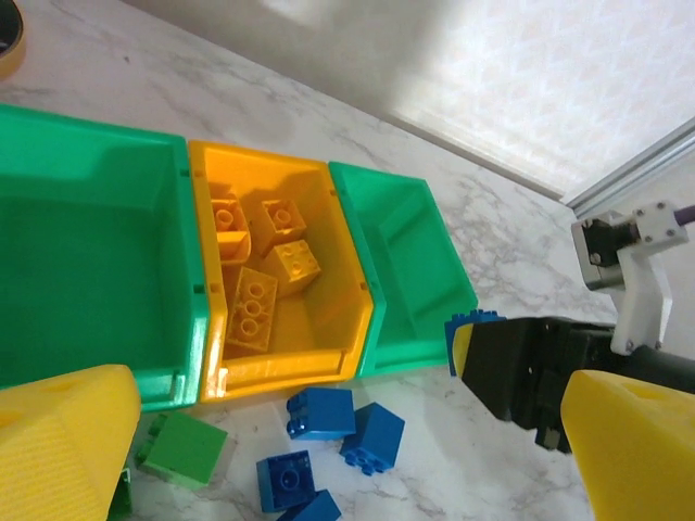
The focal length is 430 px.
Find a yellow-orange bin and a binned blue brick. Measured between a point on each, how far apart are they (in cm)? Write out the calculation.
Yellow-orange bin: at (319, 325), depth ≈ 36.0 cm
Binned blue brick: at (321, 413), depth ≈ 30.6 cm
Difference across the image ≈ 5.5 cm
Depth difference = 36.0 − 30.6 = 5.4 cm
Distance = √(difference across the image² + depth difference²) = √(5.5² + 5.4²) = 7.7 cm
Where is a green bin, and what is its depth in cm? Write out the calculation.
Location: (418, 281)
Opposite edges: (395, 175), (421, 365)
Size in the image = √((421 − 395)² + (365 − 175)²) = 192 px
Actual size ≈ 18.2 cm
Depth = focal length × actual size ÷ size in the image = 430 × 18.2 ÷ 192 = 40.8 cm
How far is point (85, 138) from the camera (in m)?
0.273
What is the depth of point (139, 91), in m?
0.410
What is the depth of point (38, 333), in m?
0.264
